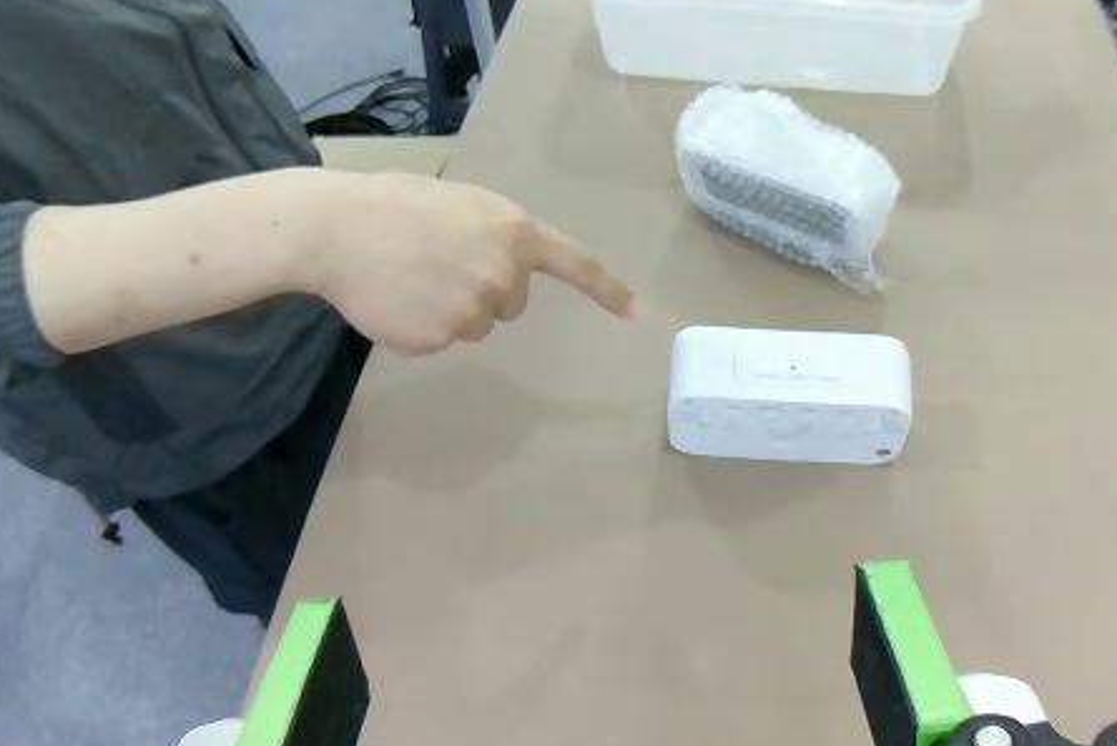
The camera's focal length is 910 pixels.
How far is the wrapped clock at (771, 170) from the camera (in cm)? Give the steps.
Physical size ≈ 15.5 cm
Edges: (678, 126), (886, 225)
Size in the image = √((886 - 678)² + (225 - 126)²) = 230 px
Distance = focal length · physical size / size in the image = 910 · 15.5 / 230 = 61.3 cm
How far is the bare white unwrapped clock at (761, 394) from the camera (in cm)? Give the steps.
Physical size ≈ 13.1 cm
Edges: (668, 390), (909, 401)
Size in the image = √((909 - 668)² + (401 - 390)²) = 241 px
Distance = focal length · physical size / size in the image = 910 · 13.1 / 241 = 49.5 cm
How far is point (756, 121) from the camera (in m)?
0.594
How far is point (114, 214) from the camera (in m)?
0.379
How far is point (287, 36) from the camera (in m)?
2.569
